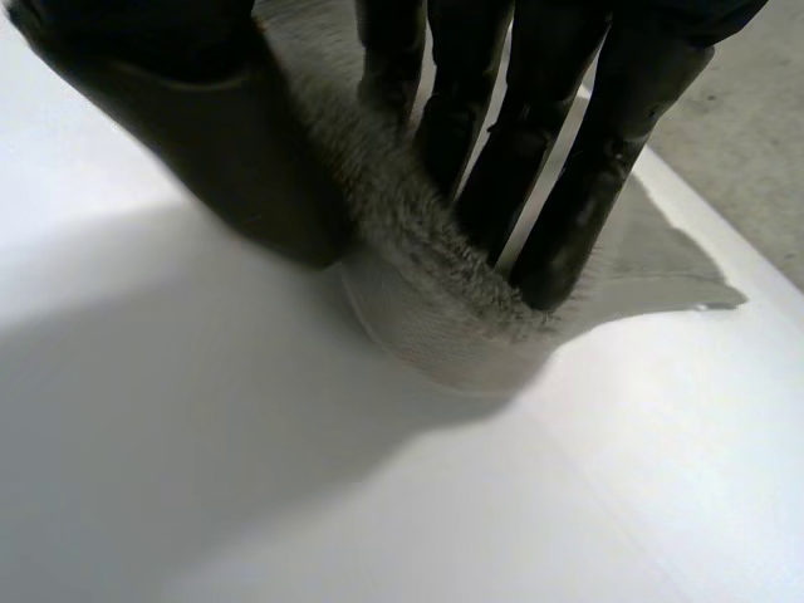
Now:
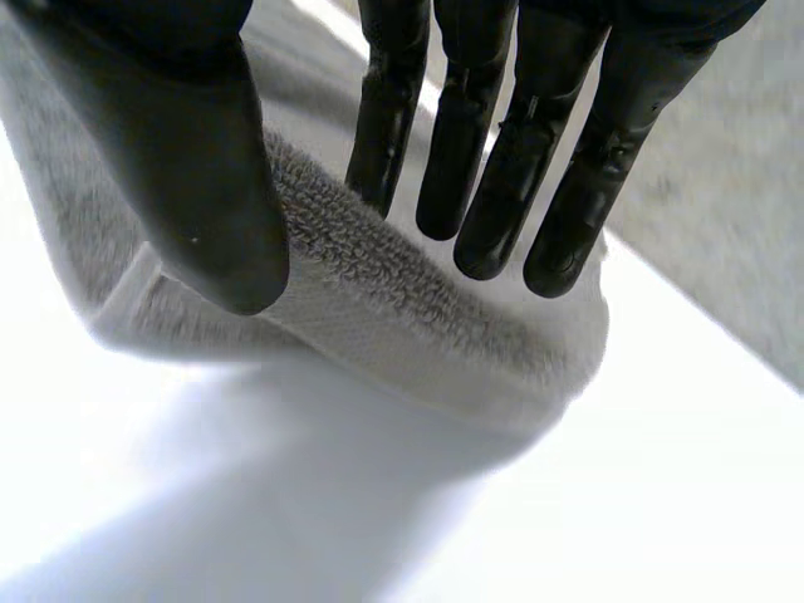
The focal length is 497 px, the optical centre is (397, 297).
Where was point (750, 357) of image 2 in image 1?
[771, 270]
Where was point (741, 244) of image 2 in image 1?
[777, 160]
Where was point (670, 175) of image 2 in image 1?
[714, 88]
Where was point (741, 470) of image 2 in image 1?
[783, 355]
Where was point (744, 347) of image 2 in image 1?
[765, 261]
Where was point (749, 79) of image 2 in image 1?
out of view
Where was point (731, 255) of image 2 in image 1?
[765, 171]
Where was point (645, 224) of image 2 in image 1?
[681, 138]
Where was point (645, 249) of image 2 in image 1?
[678, 164]
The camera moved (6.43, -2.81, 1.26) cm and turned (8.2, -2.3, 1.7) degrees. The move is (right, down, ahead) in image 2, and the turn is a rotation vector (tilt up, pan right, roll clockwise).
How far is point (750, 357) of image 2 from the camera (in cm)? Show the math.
In image 1: (771, 270)
Lens distortion: small
Corrected for the turn = (771, 270) rotated by (-8.2, 2.3, -1.7) degrees = (804, 330)
Shift in x = 804 − 750 = 54 px
Pixels from centre = 804 − 397 = 407 px
Depth = (focal length × move right − pixels from centre × move ahead) / shift = (497 × 6.43 − 407 × 1.26) / 54 = (3195.71 − 512.82) / 54 = 2682.89 / 54 = 49.7 cm
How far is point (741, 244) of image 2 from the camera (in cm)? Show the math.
In image 1: (777, 160)
Lens distortion: small
Corrected for the turn = (777, 160) rotated by (-8.2, 2.3, -1.7) degrees = (794, 220)
Shift in x = 794 − 741 = 53 px
Pixels from centre = 794 − 397 = 397 px
Depth = (focal length × move right − pixels from centre × move ahead) / shift = (497 × 6.43 − 397 × 1.26) / 53 = (3195.71 − 500.22) / 53 = 2695.49 / 53 = 50.9 cm
